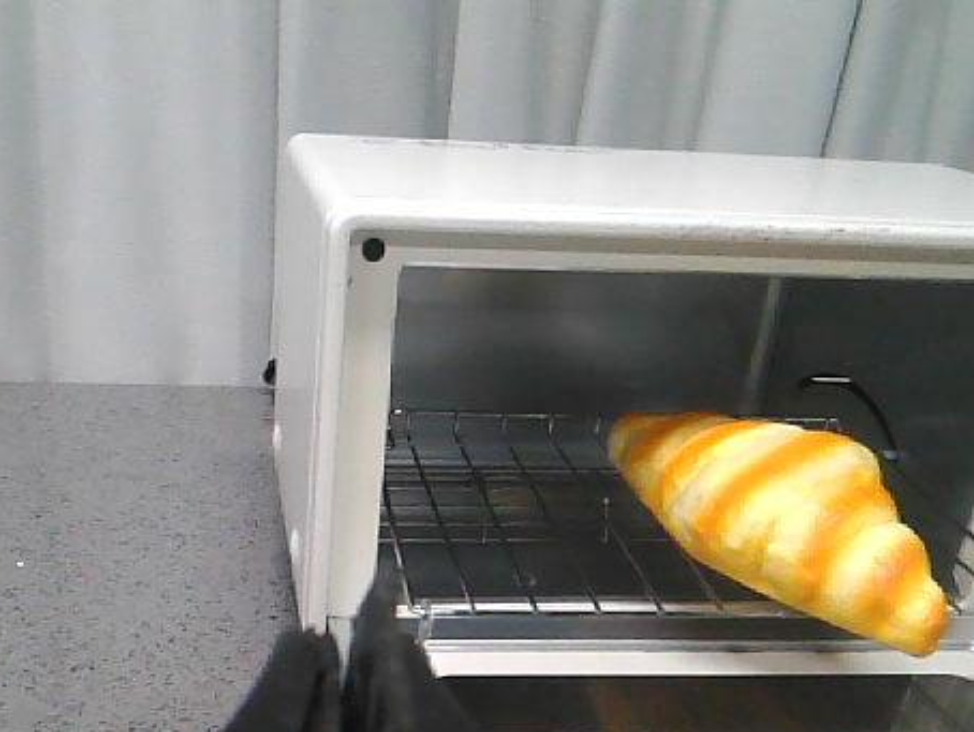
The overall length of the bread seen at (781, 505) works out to 0.142 meters.
